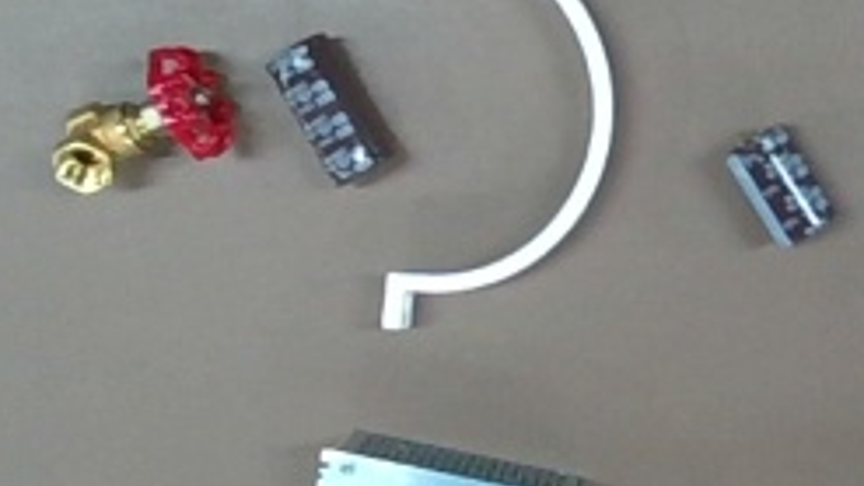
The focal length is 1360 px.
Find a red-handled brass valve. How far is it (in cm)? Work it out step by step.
Position in the image: (190, 113)
Edge pixels: (65, 139), (226, 90)
Apparent size = √((226 − 65)² + (139 − 90)²) = 168 px
Real size ≈ 7.3 cm
Distance = focal length × real size / apparent size = 1360 × 7.3 / 168 = 59.1 cm
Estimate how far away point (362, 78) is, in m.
0.605
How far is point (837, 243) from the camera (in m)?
0.608
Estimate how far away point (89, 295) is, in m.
0.631
